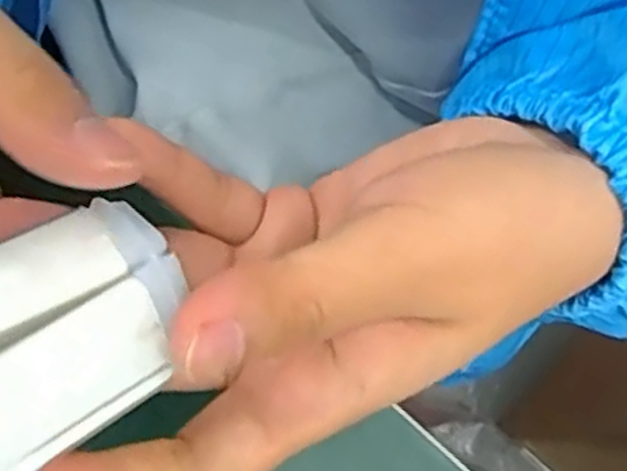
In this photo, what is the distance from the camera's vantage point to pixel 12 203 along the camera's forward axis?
18.4 centimetres

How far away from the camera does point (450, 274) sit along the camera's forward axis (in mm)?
181

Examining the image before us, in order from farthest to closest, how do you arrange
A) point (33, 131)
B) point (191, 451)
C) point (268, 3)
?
1. point (268, 3)
2. point (191, 451)
3. point (33, 131)

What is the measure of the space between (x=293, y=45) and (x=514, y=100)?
0.474 ft

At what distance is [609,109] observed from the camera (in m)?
0.211

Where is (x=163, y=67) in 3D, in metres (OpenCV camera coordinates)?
(-0.063, -0.070, 0.357)

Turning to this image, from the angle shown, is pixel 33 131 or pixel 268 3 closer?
pixel 33 131

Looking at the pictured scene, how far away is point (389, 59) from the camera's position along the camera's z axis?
331mm

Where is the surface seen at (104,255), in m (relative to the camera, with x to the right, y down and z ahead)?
(-0.040, 0.004, 0.160)

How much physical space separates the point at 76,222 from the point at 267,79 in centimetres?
19.9

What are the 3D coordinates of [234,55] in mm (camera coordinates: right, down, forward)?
(-33, -74, 354)

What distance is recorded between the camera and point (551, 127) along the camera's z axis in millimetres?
218

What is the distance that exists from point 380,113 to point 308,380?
19.4cm

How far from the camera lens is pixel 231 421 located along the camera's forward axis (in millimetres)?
189

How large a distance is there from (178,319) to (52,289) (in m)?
0.024

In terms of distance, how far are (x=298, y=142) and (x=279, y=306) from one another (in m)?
0.199

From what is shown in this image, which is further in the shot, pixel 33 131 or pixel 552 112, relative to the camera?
pixel 552 112

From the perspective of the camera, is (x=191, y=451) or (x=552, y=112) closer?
(x=191, y=451)

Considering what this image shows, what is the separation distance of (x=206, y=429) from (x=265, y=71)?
0.194 metres

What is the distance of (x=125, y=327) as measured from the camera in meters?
0.158

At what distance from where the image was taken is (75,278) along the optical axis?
0.515 feet

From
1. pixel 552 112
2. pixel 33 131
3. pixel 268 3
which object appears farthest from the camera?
pixel 268 3

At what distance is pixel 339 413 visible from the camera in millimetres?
188
